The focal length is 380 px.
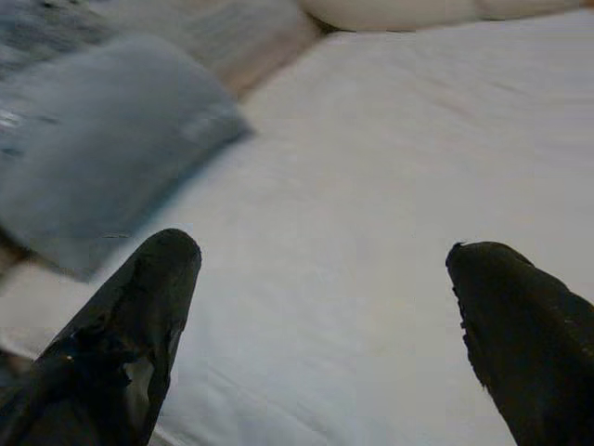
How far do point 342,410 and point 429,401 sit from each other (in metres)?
0.068

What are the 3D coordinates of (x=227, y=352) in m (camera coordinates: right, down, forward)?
(-0.064, 0.128, 0.353)

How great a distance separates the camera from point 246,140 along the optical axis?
0.671 m

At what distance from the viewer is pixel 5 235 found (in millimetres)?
501

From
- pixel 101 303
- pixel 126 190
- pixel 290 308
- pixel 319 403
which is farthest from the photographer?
pixel 126 190

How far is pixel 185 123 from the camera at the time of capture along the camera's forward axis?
0.550 meters

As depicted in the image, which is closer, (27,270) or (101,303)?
(101,303)

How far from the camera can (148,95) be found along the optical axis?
0.519m

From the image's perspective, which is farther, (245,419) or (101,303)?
(245,419)

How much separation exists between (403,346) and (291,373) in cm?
10.0

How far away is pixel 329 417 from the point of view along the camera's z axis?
29.7 cm

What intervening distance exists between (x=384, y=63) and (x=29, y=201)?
2.429 feet

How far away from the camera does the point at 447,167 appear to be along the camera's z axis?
0.501m

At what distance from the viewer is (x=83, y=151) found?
1.474 feet

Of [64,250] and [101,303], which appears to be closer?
[101,303]

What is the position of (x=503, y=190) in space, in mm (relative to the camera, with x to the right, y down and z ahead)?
(251, -34, 447)

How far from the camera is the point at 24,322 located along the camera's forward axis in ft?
1.464

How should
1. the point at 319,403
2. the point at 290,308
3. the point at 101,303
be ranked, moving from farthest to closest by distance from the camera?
1. the point at 290,308
2. the point at 319,403
3. the point at 101,303

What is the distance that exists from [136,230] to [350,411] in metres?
0.359

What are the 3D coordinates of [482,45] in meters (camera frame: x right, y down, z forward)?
(0.419, -0.387, 0.831)

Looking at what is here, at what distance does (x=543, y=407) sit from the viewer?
6.4 cm

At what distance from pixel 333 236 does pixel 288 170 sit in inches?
6.56

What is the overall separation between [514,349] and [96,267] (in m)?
0.484
